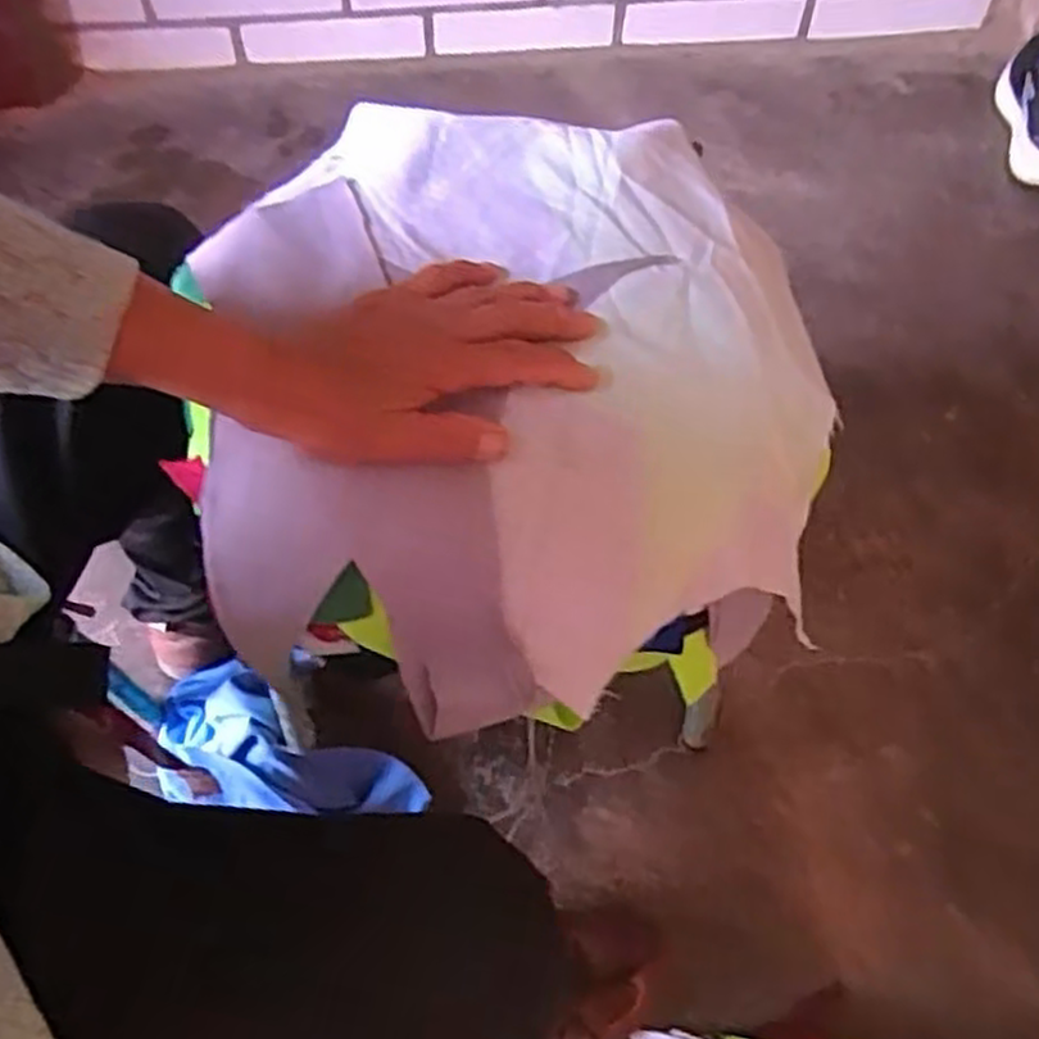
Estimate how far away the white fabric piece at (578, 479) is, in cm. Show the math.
Edges: (196, 431), (837, 427)
True span ≈ 33.1 cm
Span in the image = √((837 − 196)² + (431 − 427)²) = 641 px
Focal length ≈ 950 px
Depth = focal length × true span ÷ span in the image = 950 × 33.1 ÷ 641 = 49.1 cm
